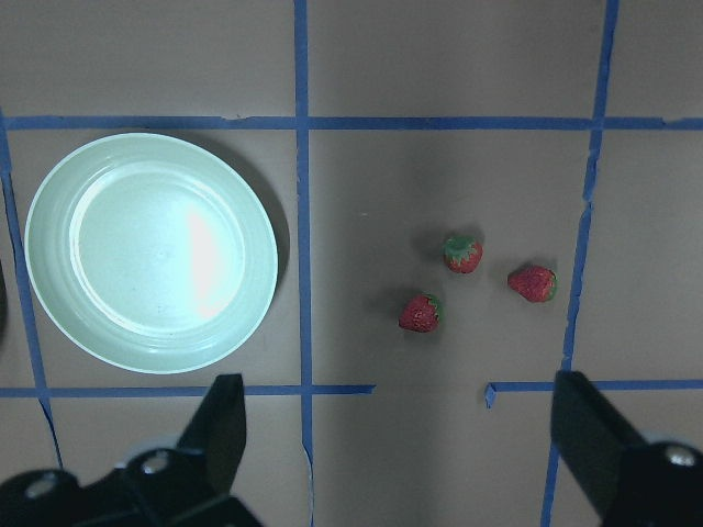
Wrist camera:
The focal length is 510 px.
- What distance is the point at column 519, row 190 from the camera at? I need it in mm.
- 425 millimeters.
- Need depth of the point at column 241, row 224 from the camera. I need it in mm.
- 417 millimeters.
- What's the spatial distance between the point at column 42, row 245 and the point at column 4, row 438? I need it in mm.
- 202 millimeters.
